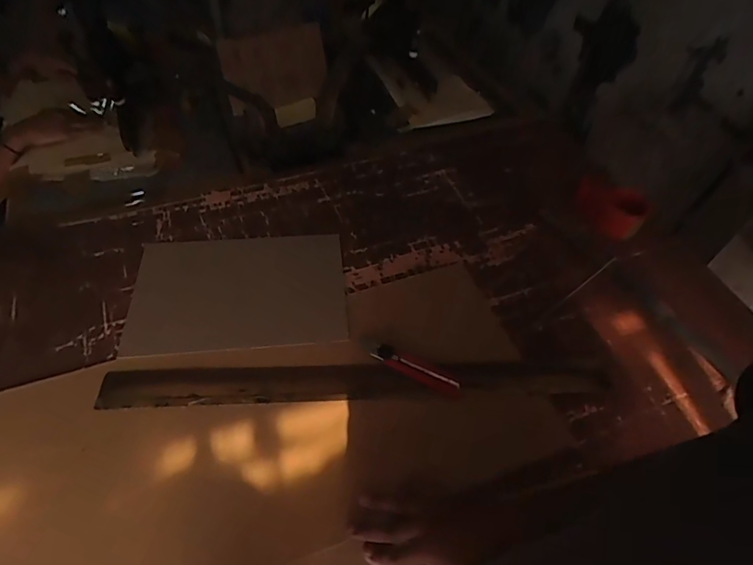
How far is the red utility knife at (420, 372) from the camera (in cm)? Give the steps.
Edges: (373, 347), (459, 391)
Real size parallel to the image plane ~ 14.2 cm
Size in pixels = sqrt((459 - 373)**2 + (391 - 347)**2) = 97 px
Focal length ~ 480 px
Depth = focal length * real size / size in pixels = 480 * 14.2 / 97 = 70.3 cm
